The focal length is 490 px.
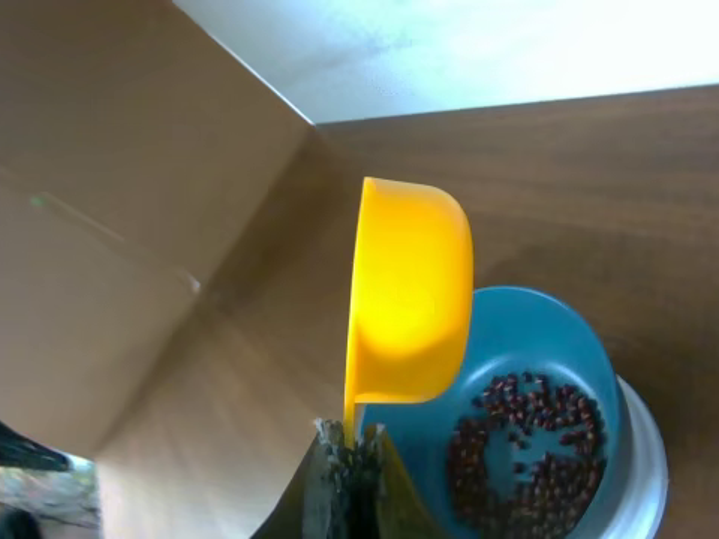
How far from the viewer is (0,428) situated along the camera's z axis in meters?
0.29

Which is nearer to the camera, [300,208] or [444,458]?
[444,458]

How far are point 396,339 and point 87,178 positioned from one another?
92.5 centimetres

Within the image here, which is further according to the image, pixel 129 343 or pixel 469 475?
pixel 129 343

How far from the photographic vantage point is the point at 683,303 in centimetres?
32.4

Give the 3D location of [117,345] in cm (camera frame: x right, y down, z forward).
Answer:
(-47.1, 14.8, 94.4)

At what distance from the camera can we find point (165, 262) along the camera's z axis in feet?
3.15

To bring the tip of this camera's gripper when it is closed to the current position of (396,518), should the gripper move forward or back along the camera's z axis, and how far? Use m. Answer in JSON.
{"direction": "back", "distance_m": 0.036}

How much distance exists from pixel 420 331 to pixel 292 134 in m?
1.00

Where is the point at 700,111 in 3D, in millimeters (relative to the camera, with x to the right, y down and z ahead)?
(277, -129, 392)

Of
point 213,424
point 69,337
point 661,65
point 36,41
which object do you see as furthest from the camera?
point 69,337

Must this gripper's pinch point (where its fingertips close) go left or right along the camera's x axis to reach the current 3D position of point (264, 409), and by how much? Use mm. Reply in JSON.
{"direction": "left", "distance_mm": 120}

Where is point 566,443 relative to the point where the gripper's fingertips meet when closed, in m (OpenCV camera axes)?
(0.124, 0.069, 0.194)

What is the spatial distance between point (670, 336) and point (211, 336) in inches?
27.93

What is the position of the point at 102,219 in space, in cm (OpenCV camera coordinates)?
(-47.2, -9.2, 89.0)

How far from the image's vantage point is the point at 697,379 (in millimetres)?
295

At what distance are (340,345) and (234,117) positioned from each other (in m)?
0.61

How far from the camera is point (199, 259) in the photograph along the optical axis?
99.1cm

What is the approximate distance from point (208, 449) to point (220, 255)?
45.3 centimetres

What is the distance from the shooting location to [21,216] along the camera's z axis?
82.6 cm

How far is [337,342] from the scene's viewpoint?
0.58 meters

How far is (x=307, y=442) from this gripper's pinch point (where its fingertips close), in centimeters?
45.3

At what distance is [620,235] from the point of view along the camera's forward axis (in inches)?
15.15

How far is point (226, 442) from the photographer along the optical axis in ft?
2.08

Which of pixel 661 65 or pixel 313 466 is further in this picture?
pixel 661 65

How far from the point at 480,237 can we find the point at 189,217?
2.169ft

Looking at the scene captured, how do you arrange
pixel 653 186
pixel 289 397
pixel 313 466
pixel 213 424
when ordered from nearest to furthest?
pixel 313 466 < pixel 653 186 < pixel 289 397 < pixel 213 424
